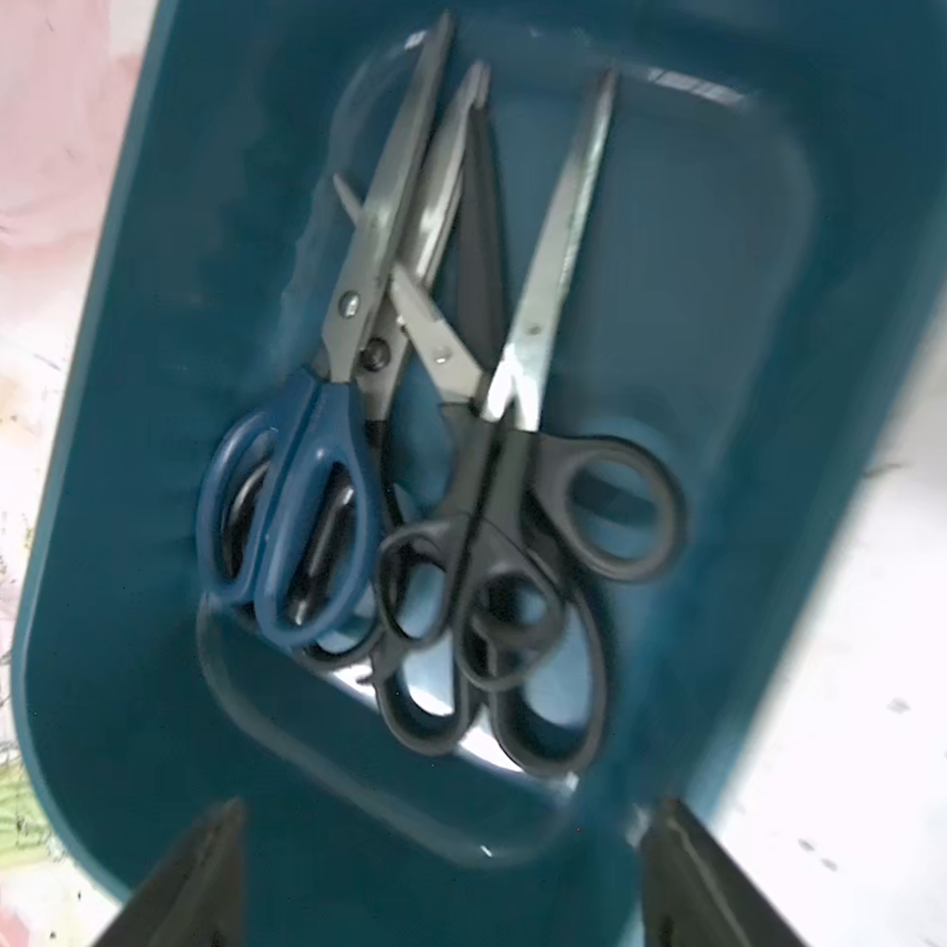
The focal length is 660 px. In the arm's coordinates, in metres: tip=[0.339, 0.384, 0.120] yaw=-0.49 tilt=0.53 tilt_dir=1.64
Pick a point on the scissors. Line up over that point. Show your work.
Scissors: pixel (302, 433)
Where the gripper would land: (536, 652)
Offset right in the picture ≈ -0.070 m
Offset up in the picture ≈ 0.057 m
Picture right, in the arm's axes = (cos(yaw), sin(yaw)) = (cos(-0.49), sin(-0.49)) = (0.882, -0.471)
Picture up, in the arm's axes = (-sin(yaw), cos(yaw)) = (0.471, 0.882)
Move = offset right × picture right + offset up × picture up = -0.070 × (0.882, -0.471) + 0.057 × (0.471, 0.882) = (-0.035, 0.083) m
Goal = tip + move = (0.339, 0.384) + (-0.035, 0.083) = (0.304, 0.467) m
Length of the move = √((-0.035)² + 0.083²) = 0.090 m
Lined up before the move (within 0.02 m)? 0.090 ≥ 0.02, so no
